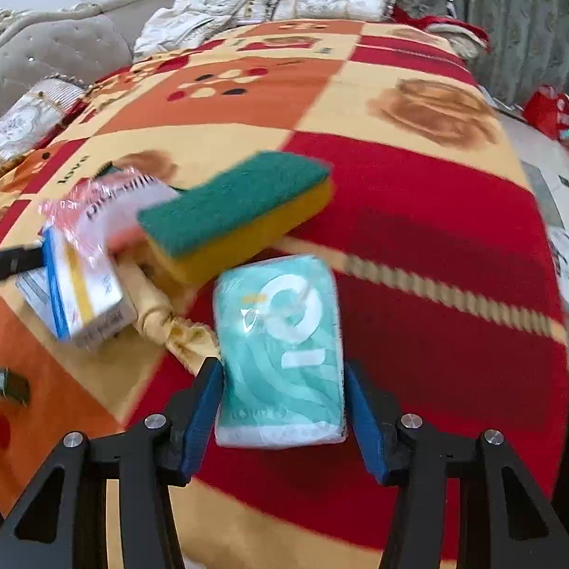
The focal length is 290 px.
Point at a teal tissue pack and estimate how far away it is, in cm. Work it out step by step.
Position in the image: (282, 349)
Edge pixels: (221, 355), (342, 349)
Apparent size = sqrt((342 - 221)^2 + (355 - 349)^2) = 121 px
Physical size ≈ 4.8 cm
Depth = focal length * physical size / apparent size = 290 * 4.8 / 121 = 11.5 cm
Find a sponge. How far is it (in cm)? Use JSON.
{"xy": [237, 212], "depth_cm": 14.0}
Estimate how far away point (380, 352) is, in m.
0.13
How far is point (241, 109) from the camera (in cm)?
27.5
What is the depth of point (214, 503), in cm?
10.7
